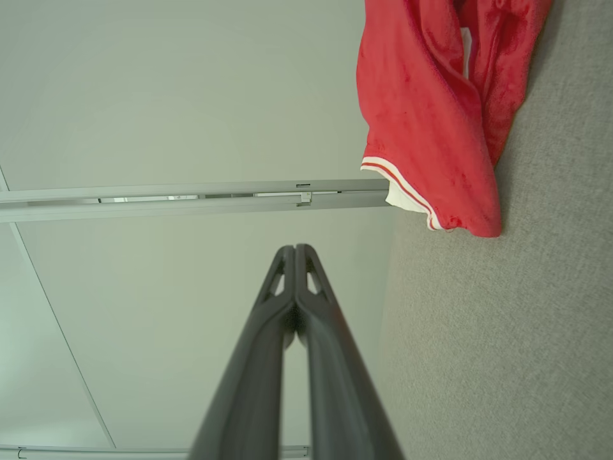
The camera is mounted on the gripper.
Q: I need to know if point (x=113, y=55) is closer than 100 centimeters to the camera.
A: yes
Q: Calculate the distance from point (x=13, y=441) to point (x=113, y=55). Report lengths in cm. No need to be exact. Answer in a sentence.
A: In the real scene, point (x=13, y=441) and point (x=113, y=55) are separated by 130 centimeters, point to point.
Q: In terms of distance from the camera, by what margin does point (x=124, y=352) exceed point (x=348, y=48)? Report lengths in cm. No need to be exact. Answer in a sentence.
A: Along the optical axis, point (x=124, y=352) is offset behind point (x=348, y=48) by 23 centimeters.
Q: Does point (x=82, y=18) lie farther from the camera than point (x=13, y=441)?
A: no
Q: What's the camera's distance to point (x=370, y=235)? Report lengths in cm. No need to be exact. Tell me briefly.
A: The scene depth at point (x=370, y=235) is 82 centimeters.
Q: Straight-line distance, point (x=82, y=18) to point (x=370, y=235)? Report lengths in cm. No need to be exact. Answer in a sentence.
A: Taking depth into account, point (x=82, y=18) and point (x=370, y=235) are 77 centimeters apart.
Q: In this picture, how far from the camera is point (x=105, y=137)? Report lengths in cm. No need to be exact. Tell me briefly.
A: The distance from the camera to point (x=105, y=137) is 64 centimeters.
